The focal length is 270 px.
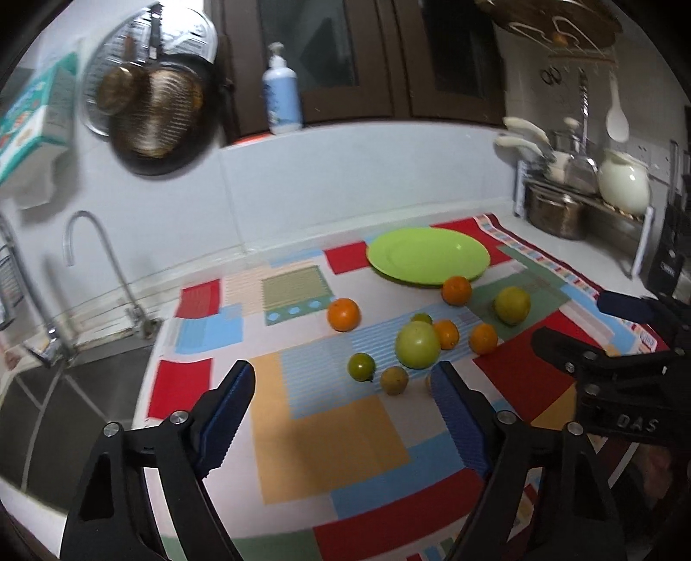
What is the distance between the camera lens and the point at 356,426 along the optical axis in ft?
0.72

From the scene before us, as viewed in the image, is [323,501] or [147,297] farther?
[147,297]

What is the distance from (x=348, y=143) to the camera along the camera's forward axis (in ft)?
1.43

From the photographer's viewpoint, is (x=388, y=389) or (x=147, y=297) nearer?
(x=388, y=389)

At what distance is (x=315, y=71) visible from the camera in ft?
1.31

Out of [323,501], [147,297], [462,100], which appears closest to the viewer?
[323,501]

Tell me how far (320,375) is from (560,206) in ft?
2.12

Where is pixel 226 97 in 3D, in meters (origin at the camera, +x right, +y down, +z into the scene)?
(-0.223, -0.376, 0.372)

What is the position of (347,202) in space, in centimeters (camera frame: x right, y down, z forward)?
(1.1, -17.7, 49.8)

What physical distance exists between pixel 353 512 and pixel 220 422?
5.99 inches

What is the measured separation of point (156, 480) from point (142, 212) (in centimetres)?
43.7

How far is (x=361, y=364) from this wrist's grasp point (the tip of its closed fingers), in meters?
0.13

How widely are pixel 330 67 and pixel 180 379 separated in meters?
0.62

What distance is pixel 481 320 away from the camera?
31.1 cm

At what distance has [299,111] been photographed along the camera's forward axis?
400 millimetres

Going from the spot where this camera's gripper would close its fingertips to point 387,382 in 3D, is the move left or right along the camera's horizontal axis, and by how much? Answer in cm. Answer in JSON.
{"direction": "right", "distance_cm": 4.2}

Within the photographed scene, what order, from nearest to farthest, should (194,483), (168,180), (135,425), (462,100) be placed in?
(194,483) → (135,425) → (168,180) → (462,100)

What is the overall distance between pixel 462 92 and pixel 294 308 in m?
0.67

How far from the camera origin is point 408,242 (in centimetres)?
50.5

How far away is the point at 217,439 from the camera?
0.07 m

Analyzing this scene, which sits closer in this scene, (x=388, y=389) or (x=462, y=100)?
(x=388, y=389)

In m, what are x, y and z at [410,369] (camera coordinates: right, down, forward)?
(0.072, 0.080, 0.265)

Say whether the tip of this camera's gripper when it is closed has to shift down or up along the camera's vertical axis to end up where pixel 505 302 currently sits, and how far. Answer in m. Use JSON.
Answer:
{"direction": "up", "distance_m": 0.023}

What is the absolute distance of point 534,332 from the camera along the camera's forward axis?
12.2 centimetres

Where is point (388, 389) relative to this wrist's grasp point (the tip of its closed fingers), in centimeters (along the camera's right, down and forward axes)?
(4.3, 5.5, 10.4)

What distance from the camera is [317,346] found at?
1.029 feet

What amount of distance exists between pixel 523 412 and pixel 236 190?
0.52m
